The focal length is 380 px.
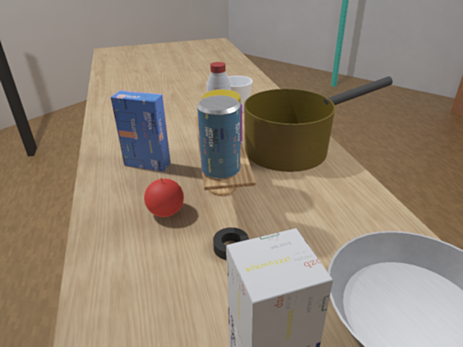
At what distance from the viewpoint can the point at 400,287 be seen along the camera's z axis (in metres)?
0.547

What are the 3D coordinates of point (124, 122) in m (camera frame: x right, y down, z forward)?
(-0.221, -0.106, 0.780)

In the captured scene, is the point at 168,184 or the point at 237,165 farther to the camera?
the point at 168,184

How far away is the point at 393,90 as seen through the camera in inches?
141.01

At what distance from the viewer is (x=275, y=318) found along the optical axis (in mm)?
325

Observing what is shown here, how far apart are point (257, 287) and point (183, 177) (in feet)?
1.678

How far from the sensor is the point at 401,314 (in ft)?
1.672

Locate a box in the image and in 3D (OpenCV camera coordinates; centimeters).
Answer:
[142, 129], at (-18.5, -9.1, 77.7)

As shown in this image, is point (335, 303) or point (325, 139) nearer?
point (335, 303)

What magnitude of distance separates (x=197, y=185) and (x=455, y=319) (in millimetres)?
491

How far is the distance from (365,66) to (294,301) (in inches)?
153.64

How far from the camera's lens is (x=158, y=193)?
65.5 cm

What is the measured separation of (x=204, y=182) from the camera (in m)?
0.608

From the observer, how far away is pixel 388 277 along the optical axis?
56.2cm

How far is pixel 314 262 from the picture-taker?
338 millimetres

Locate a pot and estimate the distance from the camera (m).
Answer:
(294, 138), 0.768 m

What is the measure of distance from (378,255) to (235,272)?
334 millimetres

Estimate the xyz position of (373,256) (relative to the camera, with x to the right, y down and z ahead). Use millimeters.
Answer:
(221, 130, 585)

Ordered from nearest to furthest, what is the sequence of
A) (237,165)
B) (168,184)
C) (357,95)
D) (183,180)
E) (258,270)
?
1. (258,270)
2. (237,165)
3. (168,184)
4. (183,180)
5. (357,95)
